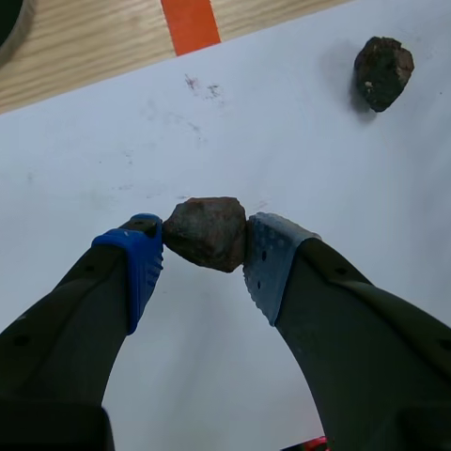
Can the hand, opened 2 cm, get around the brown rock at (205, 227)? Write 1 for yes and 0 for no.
0
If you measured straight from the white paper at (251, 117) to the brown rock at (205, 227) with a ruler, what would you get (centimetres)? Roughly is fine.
I'd say 7 cm.
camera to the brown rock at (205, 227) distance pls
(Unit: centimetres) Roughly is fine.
The camera is 13 cm from the brown rock at (205, 227).
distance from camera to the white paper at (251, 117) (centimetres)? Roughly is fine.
It's about 17 cm away.
